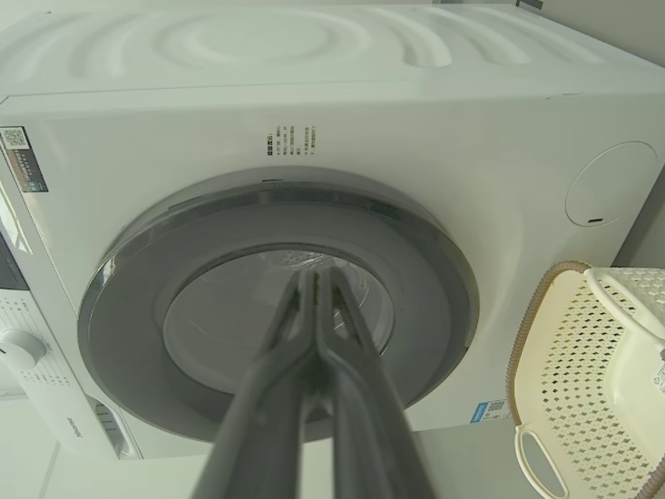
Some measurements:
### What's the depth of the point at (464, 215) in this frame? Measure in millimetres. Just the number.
432

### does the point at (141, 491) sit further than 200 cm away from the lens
no

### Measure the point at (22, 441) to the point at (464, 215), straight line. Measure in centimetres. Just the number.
149.3

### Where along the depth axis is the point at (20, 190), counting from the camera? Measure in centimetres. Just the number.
35.4

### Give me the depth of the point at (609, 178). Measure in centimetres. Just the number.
42.5

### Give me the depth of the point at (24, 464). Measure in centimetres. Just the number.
127.2

